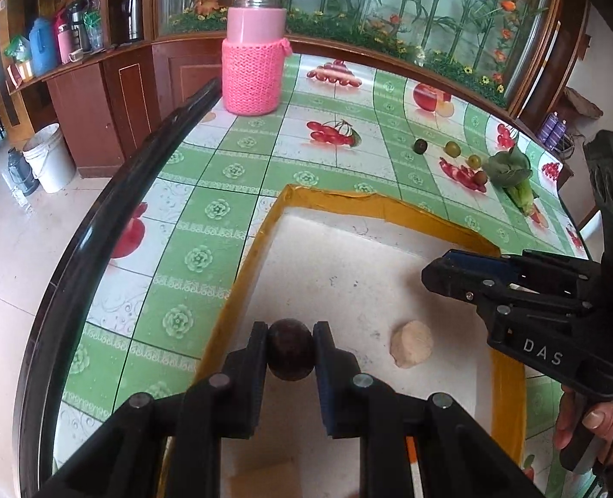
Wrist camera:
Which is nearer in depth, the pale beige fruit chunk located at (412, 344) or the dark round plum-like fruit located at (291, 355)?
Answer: dark round plum-like fruit
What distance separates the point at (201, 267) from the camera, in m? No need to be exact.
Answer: 0.17
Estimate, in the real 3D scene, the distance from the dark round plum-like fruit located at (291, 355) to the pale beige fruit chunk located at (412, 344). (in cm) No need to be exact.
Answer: 9
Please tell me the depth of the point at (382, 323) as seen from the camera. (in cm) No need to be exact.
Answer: 17
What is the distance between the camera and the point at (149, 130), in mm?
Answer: 1102
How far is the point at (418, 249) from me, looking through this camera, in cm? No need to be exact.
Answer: 21
